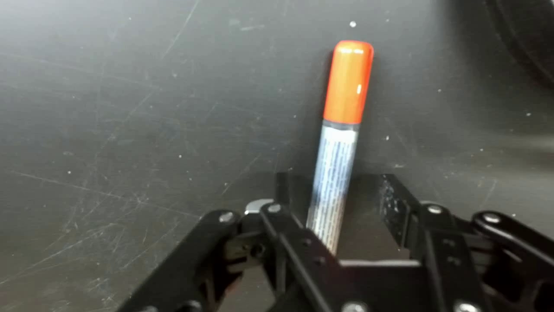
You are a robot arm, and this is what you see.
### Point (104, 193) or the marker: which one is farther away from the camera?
point (104, 193)

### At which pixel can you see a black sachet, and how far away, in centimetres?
Black sachet not found

